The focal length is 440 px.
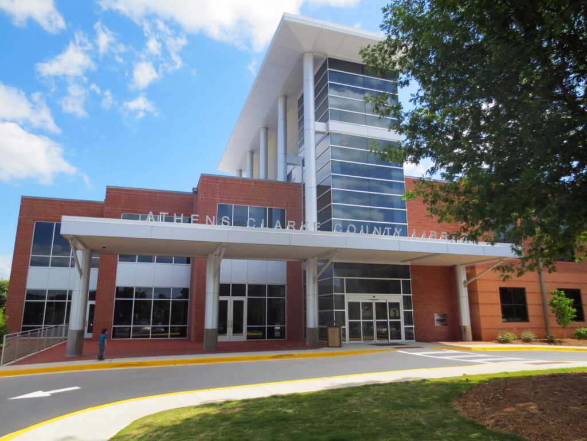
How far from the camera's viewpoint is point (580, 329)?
26.6 meters

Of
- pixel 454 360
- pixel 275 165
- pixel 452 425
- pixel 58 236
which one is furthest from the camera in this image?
pixel 275 165

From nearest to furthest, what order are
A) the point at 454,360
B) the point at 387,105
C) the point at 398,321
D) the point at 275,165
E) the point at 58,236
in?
1. the point at 387,105
2. the point at 454,360
3. the point at 398,321
4. the point at 58,236
5. the point at 275,165

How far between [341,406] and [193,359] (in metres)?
10.2

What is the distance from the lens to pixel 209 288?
66.0ft

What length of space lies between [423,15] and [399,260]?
16.4 meters

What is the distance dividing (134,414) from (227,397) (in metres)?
2.02

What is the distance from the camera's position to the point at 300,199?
28.2 m

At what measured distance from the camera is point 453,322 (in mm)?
26094

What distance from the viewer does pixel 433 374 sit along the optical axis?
12312mm

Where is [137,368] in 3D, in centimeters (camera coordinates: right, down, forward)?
(-542, 512, 1516)

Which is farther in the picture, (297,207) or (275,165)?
(275,165)

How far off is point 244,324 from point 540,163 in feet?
69.0

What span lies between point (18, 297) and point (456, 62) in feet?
96.8

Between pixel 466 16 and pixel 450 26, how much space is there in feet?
1.08

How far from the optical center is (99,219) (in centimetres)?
1680

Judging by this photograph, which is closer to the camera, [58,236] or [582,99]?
[582,99]

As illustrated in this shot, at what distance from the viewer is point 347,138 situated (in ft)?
85.2

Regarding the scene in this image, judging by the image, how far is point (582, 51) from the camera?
782 centimetres

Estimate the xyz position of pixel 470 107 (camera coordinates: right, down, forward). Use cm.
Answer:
(364, -232, 900)

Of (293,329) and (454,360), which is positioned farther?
(293,329)

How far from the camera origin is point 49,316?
28.4 m

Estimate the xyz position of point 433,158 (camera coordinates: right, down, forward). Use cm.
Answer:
(330, -147, 1031)
